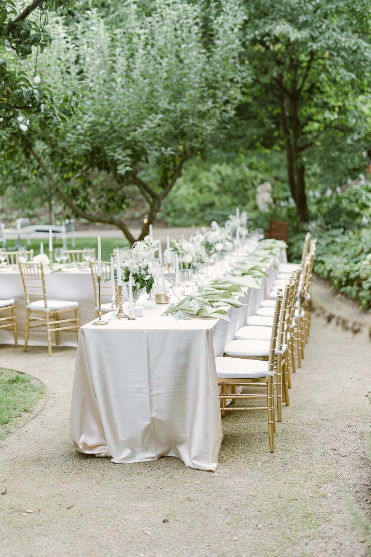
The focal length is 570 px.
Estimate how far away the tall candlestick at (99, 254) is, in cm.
396.1
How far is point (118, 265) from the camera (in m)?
4.07
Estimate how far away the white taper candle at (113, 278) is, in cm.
422.3
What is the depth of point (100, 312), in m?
3.86
